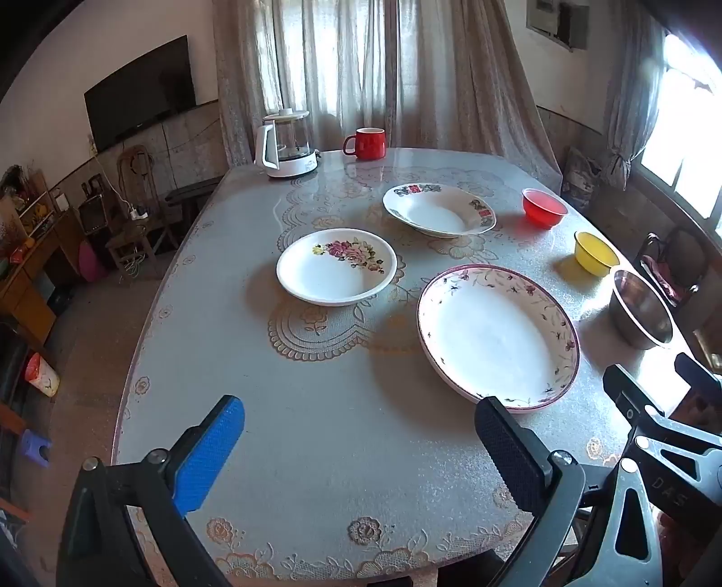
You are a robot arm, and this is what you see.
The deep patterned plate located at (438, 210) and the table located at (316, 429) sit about 434 millimeters from each other.
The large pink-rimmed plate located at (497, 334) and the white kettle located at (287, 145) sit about 604 millimeters from each other.
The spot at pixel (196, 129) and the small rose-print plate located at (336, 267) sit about 1940 millimeters from each other.
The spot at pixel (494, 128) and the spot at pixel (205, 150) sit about 1993 millimeters from each other.
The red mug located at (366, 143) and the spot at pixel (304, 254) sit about 481 millimeters from each other.
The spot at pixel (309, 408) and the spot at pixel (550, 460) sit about 219 millimeters from each other.
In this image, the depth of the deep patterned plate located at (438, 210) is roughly 483 millimeters.
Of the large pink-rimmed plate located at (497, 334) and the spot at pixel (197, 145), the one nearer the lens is the large pink-rimmed plate located at (497, 334).
